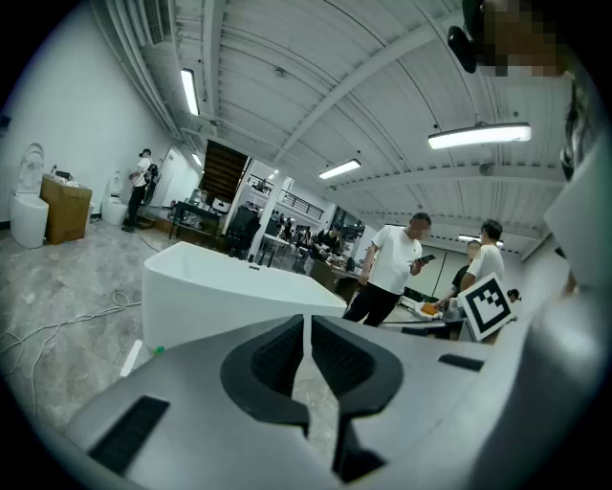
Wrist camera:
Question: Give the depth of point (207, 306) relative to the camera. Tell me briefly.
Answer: Roughly 0.66 m.

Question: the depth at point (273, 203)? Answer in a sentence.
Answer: It's about 3.95 m away.

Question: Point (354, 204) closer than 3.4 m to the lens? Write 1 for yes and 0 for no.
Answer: 0

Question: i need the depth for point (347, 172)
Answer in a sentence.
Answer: Point (347, 172) sits about 3.31 m away.

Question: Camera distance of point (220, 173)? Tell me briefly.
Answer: Roughly 4.22 m.

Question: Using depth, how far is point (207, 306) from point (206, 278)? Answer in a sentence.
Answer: They're about 0.62 m apart.

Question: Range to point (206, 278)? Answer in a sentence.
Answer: The camera is 1.16 m from point (206, 278).

